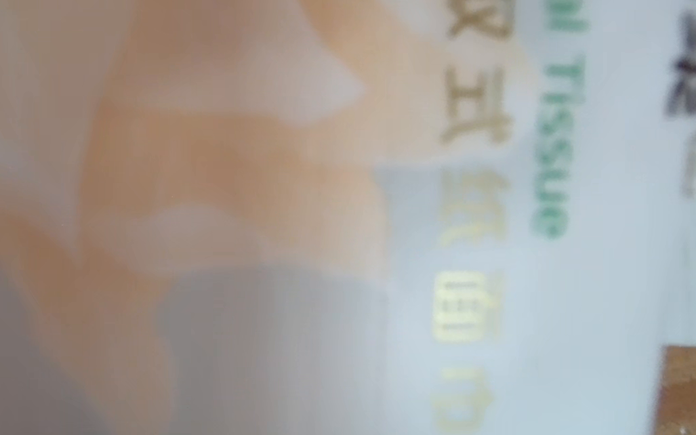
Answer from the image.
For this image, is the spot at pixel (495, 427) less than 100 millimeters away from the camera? yes
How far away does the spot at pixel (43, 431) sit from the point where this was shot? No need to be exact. approximately 40 millimeters
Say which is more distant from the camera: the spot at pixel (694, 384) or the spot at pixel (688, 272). the spot at pixel (694, 384)
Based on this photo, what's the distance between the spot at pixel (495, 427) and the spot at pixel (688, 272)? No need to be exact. approximately 129 millimeters
